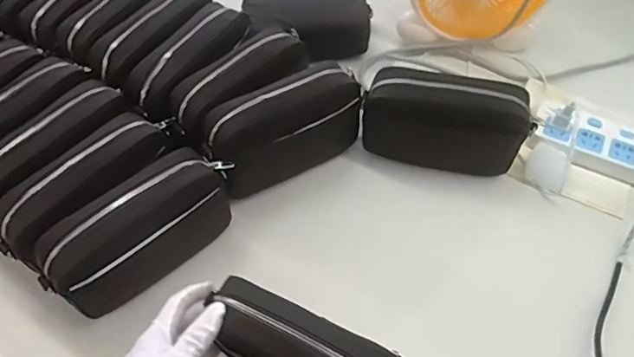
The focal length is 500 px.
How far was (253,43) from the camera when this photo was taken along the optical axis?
0.614m

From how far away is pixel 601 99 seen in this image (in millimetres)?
739

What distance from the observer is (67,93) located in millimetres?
586

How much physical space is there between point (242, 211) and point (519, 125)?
0.348 meters

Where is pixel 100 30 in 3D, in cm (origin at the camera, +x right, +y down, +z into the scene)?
(-27.8, -19.0, 64.0)

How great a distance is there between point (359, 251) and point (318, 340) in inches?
8.04

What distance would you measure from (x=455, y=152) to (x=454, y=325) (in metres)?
0.212

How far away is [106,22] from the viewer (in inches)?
25.66

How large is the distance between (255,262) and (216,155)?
0.142 metres

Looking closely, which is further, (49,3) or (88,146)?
(49,3)

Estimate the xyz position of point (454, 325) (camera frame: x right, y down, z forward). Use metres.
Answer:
(0.155, 0.166, 0.564)

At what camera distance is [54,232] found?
18.79 inches

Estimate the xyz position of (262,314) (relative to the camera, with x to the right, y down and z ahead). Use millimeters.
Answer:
(-48, 119, 434)

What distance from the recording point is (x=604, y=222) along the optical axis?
60.4 centimetres

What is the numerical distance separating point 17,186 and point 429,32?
60.4 cm

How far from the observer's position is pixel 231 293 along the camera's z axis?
45.6cm

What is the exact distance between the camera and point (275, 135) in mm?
571

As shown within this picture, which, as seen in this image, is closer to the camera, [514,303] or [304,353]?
[304,353]

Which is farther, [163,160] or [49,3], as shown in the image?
[49,3]

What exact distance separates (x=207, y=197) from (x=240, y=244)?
0.356 ft

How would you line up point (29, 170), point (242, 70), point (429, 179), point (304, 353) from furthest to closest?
point (429, 179) → point (242, 70) → point (29, 170) → point (304, 353)

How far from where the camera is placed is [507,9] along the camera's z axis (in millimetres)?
725

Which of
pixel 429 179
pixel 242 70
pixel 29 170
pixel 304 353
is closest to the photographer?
pixel 304 353
